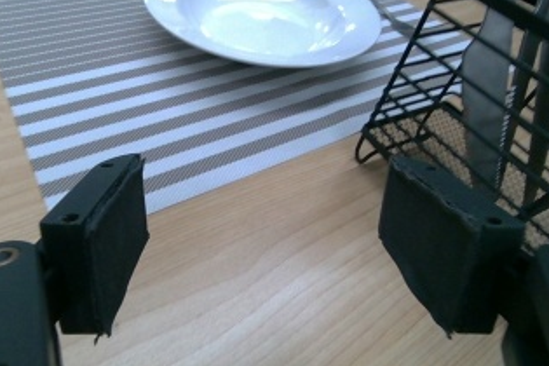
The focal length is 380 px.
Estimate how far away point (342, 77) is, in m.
0.331
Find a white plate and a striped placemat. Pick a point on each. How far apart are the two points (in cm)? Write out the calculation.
White plate: at (267, 21), depth ≈ 36.6 cm
Striped placemat: at (115, 91), depth ≈ 28.6 cm
Gap across the image ≈ 14.9 cm
Depth gap = 36.6 - 28.6 = 8.0 cm
Straight-line distance = √(gap across the image² + depth gap²) = √(14.9² + 8.0²) = 16.9 cm
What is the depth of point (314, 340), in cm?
18.3
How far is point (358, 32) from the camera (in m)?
0.326
